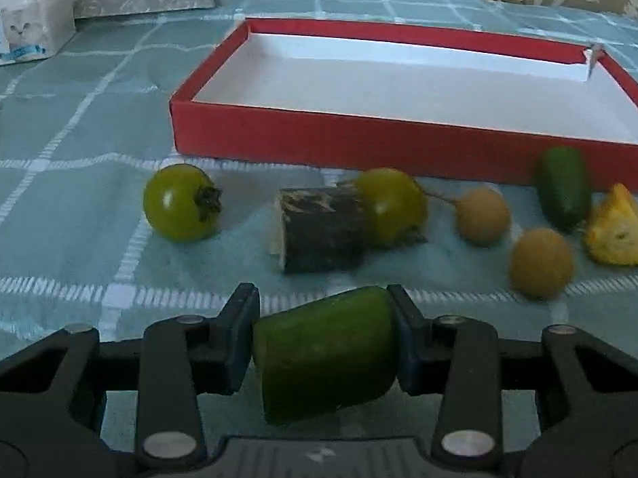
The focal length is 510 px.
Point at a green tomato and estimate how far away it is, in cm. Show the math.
Position in the image: (183, 207)
Opposite edges: (182, 163), (182, 242)
Size in pixels = 242 - 163 = 79 px
Real size ≈ 3.4 cm
Distance from the camera = focal length · real size / size in pixels = 510 · 3.4 / 79 = 21.9 cm
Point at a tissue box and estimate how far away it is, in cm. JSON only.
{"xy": [21, 21], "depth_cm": 40.9}
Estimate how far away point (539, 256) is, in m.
0.189
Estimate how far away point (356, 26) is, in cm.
42.0
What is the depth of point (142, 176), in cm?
26.9
